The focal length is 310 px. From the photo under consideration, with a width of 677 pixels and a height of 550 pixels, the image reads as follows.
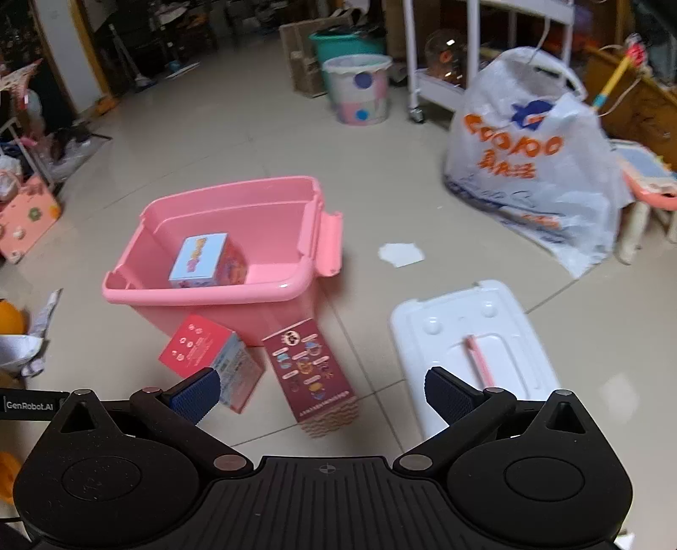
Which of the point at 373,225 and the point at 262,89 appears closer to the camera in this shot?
the point at 373,225

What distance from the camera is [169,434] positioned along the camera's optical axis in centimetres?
6.5

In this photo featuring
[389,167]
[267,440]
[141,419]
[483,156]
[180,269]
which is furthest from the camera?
[389,167]

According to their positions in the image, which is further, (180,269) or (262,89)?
(262,89)

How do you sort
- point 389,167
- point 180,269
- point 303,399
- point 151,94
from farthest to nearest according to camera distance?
point 151,94, point 389,167, point 180,269, point 303,399

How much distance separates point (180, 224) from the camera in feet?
1.49

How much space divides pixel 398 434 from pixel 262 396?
179 millimetres

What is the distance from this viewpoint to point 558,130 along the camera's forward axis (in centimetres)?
32.8

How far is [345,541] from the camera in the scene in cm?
3.7

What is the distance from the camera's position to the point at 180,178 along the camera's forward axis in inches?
30.27

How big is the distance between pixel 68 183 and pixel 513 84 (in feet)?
5.41

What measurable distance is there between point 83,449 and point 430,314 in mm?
408

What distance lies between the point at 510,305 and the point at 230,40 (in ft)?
14.94

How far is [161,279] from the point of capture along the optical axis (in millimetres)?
442

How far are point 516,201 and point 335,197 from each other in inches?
13.57

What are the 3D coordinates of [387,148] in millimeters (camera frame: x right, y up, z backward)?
(155, 355, -696)

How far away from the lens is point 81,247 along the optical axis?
684 millimetres

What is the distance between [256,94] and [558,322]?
1.32 meters

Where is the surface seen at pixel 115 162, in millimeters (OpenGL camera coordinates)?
(-848, 546, -1005)

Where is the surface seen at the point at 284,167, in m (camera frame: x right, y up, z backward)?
(-0.092, 0.304, -0.705)

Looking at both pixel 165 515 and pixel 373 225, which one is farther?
pixel 373 225

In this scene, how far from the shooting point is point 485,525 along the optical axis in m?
0.04

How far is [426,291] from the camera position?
0.45 m
